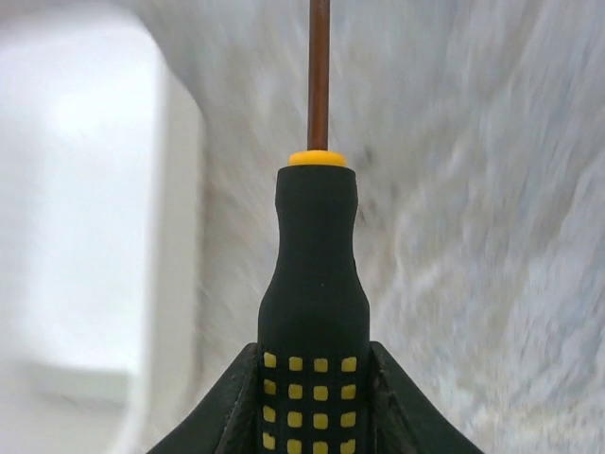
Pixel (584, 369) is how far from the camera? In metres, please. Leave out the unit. 0.175
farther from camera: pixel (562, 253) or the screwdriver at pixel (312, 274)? pixel (562, 253)
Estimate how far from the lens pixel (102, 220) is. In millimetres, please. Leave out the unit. 256
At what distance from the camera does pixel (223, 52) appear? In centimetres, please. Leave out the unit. 25.8
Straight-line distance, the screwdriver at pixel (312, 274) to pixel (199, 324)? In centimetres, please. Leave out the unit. 17.3
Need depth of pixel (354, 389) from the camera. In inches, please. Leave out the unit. 2.8
